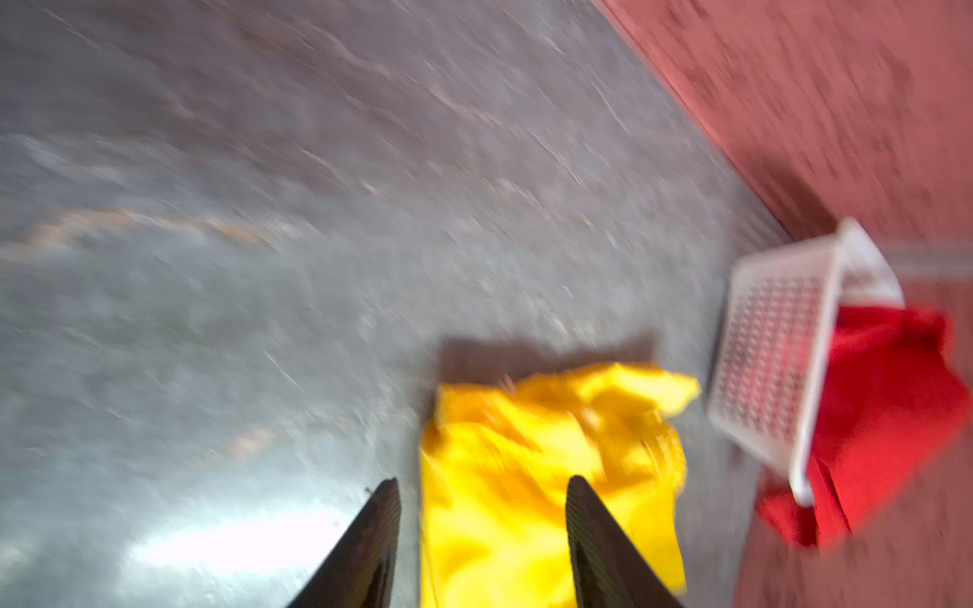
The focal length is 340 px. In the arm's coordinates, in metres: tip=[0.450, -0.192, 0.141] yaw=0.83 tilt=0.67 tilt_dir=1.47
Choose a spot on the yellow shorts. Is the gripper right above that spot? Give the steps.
Yellow shorts: pixel (548, 474)
Spot straight below the gripper: (359, 376)
Offset right in the image ≈ 0.101 m
Offset up in the image ≈ -0.063 m
Image right, in the arm's axes = (cos(yaw), sin(yaw)) = (cos(0.83), sin(0.83)) = (0.675, 0.738)
Image up, in the arm's axes = (-sin(yaw), cos(yaw)) = (-0.738, 0.675)
Move = offset right × image right + offset up × image up = 0.101 × (0.675, 0.738) + (-0.063) × (-0.738, 0.675) = (0.115, 0.032) m
New position = tip + move = (0.450, -0.192) + (0.115, 0.032) = (0.565, -0.160) m
Distance to move = √(0.115² + 0.032²) = 0.119 m
Lined up (within 0.02 m)? 0.119 ≥ 0.02, so no
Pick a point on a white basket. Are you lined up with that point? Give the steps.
White basket: pixel (774, 357)
Spot straight below the gripper: (359, 376)
Offset right in the image ≈ 0.406 m
Offset up in the image ≈ -0.029 m (measured in the arm's xy plane; from this camera angle, the point appears above the landing spot)
Image right, in the arm's axes = (cos(yaw), sin(yaw)) = (cos(0.83), sin(0.83)) = (0.675, 0.738)
Image up, in the arm's axes = (-sin(yaw), cos(yaw)) = (-0.738, 0.675)
Move = offset right × image right + offset up × image up = 0.406 × (0.675, 0.738) + (-0.029) × (-0.738, 0.675) = (0.295, 0.280) m
New position = tip + move = (0.450, -0.192) + (0.295, 0.280) = (0.745, 0.088) m
Distance to move = √(0.295² + 0.280²) = 0.407 m
Lined up (within 0.02 m)? 0.407 ≥ 0.02, so no
